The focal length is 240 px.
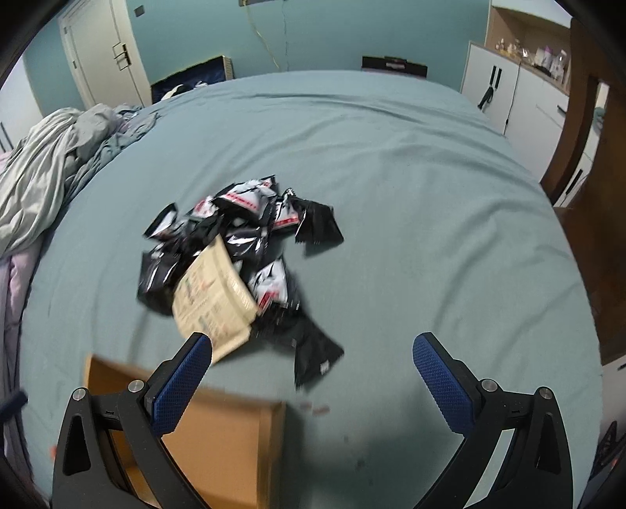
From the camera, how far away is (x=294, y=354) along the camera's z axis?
0.20 metres

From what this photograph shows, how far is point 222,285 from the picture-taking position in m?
0.20

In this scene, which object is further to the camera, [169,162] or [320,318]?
[169,162]

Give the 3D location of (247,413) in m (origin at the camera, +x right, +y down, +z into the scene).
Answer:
(-0.058, 0.134, 0.181)

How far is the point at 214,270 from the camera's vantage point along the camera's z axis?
0.21 metres

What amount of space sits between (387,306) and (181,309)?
20.2 cm

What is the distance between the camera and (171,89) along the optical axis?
1.24 metres

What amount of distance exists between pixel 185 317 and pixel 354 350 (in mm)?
164

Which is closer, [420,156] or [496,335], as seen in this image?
[496,335]

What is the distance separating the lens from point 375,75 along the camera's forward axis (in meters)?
0.57

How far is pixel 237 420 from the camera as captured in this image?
177mm

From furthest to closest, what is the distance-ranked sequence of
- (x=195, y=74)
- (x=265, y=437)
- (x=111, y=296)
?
1. (x=195, y=74)
2. (x=111, y=296)
3. (x=265, y=437)

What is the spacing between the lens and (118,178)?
39.6 centimetres

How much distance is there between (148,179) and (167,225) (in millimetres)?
219

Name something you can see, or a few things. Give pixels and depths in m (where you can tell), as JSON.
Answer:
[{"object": "beige packet", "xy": [213, 289], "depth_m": 0.205}, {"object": "wooden chair", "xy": [612, 215]}]

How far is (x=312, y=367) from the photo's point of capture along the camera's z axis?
18.3 cm

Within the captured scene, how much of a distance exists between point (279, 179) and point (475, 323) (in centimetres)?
30.1

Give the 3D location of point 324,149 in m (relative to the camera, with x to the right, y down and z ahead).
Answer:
(0.020, -0.178, 0.350)
